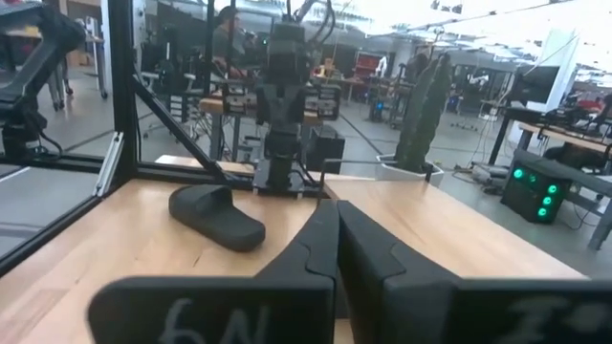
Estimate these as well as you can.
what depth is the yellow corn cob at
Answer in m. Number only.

Yellow corn cob not visible

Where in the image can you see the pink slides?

Can't see any pink slides

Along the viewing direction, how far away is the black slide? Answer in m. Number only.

0.58

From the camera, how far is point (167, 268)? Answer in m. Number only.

0.47

